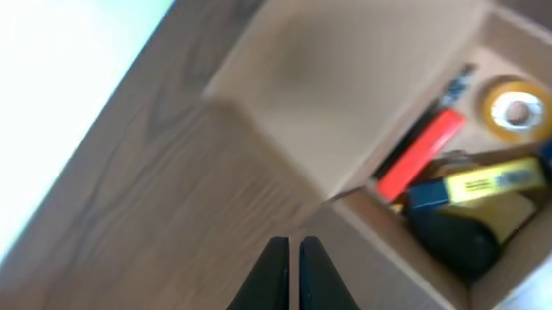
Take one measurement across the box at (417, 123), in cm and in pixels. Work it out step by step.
Real size ≈ 19.5 cm
Edges: (343, 216), (507, 10)
Size in pixels = √((507 − 343)² + (216 − 10)²) = 263 px
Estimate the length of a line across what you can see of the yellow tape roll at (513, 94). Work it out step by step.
Real size ≈ 5.4 cm
Edges: (520, 81), (520, 142)
Size in pixels = 142 − 81 = 61 px
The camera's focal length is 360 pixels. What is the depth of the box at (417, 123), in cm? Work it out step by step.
Distance = focal length × real size / size in pixels = 360 × 19.5 / 263 = 26.7 cm
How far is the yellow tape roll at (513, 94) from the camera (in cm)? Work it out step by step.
Distance = focal length × real size / size in pixels = 360 × 5.4 / 61 = 31.9 cm
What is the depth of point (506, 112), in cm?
32.3
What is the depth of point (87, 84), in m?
0.538
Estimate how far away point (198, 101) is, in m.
0.484
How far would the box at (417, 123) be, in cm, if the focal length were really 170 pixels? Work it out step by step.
Distance = focal length × real size / size in pixels = 170 × 19.5 / 263 = 12.6 cm
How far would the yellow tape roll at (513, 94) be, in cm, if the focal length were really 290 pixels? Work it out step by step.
Distance = focal length × real size / size in pixels = 290 × 5.4 / 61 = 25.7 cm
